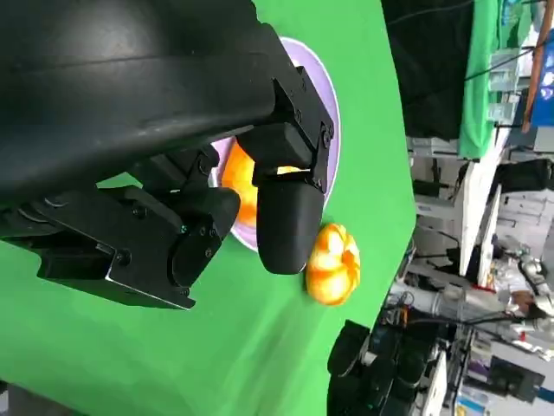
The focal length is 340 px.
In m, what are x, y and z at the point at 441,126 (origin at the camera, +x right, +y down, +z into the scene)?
(0.458, -0.238, 0.975)

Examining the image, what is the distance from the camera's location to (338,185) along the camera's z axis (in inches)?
18.44

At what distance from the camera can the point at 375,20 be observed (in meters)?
0.487

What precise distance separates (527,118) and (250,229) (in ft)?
3.293

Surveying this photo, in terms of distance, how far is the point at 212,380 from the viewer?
321 mm

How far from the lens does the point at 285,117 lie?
0.367ft

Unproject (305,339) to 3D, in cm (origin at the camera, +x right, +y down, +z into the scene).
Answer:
(3.3, 17.5, 45.6)

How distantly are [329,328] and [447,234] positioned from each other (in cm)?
305.6

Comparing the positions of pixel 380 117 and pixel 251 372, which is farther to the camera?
pixel 380 117

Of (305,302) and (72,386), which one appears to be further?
(305,302)

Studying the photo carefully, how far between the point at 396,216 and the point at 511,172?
226.0 centimetres

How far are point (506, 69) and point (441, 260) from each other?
2.884m

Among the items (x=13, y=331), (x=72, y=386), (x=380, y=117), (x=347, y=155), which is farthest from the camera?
(x=380, y=117)

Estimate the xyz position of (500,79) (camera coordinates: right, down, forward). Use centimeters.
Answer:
(55.3, -33.0, 85.1)

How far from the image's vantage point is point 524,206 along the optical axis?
2.713 metres

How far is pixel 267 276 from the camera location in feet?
1.204

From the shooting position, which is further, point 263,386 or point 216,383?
point 263,386

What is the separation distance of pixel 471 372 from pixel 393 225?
2.635 meters

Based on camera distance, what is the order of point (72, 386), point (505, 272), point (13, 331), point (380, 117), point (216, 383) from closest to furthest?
point (13, 331) < point (72, 386) < point (216, 383) < point (380, 117) < point (505, 272)

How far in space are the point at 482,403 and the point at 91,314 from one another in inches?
125.69

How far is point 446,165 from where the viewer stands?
11.618 feet

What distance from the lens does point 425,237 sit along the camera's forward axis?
11.403ft

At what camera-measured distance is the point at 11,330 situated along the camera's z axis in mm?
185
